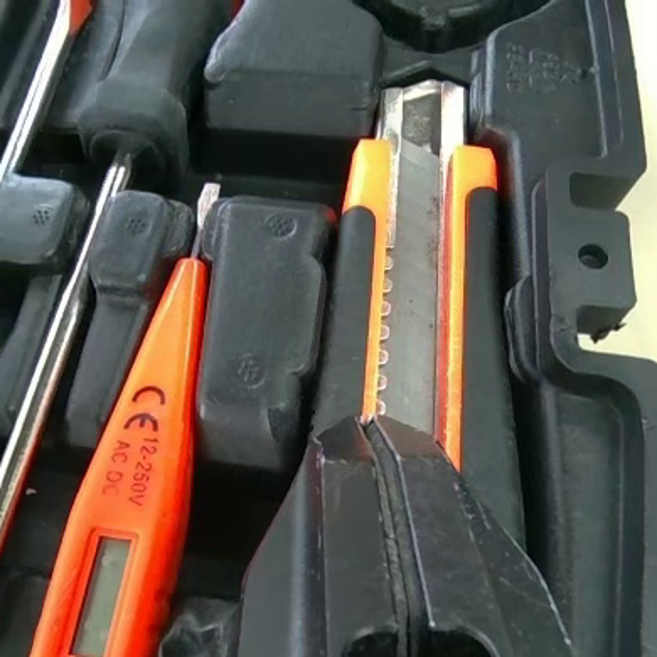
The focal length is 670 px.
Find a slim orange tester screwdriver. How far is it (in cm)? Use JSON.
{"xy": [118, 555], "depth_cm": 9.5}
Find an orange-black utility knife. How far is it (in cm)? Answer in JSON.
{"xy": [421, 287], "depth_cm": 11.3}
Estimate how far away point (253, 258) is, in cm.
11.3
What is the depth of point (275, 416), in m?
0.102
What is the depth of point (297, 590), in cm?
6.1
